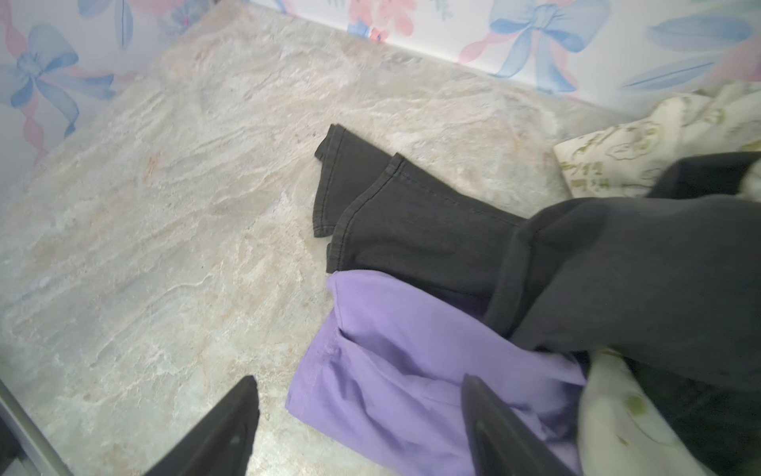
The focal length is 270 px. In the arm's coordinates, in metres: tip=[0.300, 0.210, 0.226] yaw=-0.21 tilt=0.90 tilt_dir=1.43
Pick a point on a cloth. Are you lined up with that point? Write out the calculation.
Cloth: at (394, 349)
Spot straight below the gripper: (373, 376)
Error right in the image ≈ 0.021 m
Error up in the image ≈ 0.022 m
Image right, in the arm's axes = (cos(yaw), sin(yaw)) = (cos(-0.21), sin(-0.21)) = (0.978, -0.208)
Image up, in the arm's axes = (-sin(yaw), cos(yaw)) = (0.208, 0.978)
Move = error right * image right + error up * image up = 0.021 * (0.978, -0.208) + 0.022 * (0.208, 0.978) = (0.025, 0.017) m
Goal = tip + move = (0.300, 0.210) + (0.025, 0.017) = (0.325, 0.227) m
Distance to move = sqrt(0.025^2 + 0.017^2) = 0.030 m
Lined up (within 0.02 m)? 0.030 >= 0.02, so no
